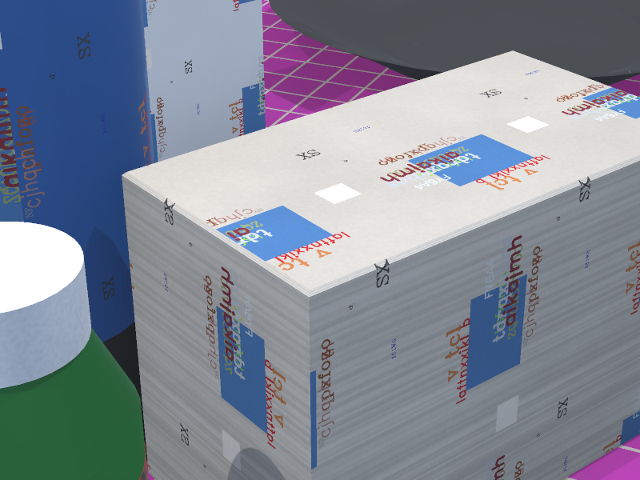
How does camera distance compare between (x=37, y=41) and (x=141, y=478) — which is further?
(x=37, y=41)

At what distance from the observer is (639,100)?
0.30 m

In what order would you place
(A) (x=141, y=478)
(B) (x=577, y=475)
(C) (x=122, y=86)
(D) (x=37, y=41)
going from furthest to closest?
(B) (x=577, y=475) → (C) (x=122, y=86) → (D) (x=37, y=41) → (A) (x=141, y=478)

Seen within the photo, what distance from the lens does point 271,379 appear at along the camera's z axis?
24.1 centimetres

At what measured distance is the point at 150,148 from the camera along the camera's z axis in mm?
286

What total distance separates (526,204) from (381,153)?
3.7cm

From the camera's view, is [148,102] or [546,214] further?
[148,102]

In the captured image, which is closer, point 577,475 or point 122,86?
point 122,86

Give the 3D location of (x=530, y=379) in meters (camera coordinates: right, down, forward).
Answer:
(0.046, 0.030, 0.275)

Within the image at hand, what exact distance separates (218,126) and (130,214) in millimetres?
197

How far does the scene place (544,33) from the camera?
566 millimetres

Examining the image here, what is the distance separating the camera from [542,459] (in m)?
0.29

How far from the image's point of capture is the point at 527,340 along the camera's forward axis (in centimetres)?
26.9

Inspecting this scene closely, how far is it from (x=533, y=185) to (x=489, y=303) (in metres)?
0.03

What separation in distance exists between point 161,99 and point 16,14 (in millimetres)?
203

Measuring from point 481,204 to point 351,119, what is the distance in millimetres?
49

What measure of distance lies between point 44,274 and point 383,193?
8.3cm

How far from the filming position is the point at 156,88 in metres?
0.44

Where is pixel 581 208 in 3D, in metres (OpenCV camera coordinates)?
(0.054, -0.007, 0.263)

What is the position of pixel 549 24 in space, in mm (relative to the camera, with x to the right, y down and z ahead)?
(104, -98, 577)

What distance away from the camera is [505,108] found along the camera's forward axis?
29.4 cm

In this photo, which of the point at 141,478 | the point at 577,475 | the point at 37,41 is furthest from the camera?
the point at 577,475

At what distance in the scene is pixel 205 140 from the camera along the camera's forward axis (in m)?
0.46
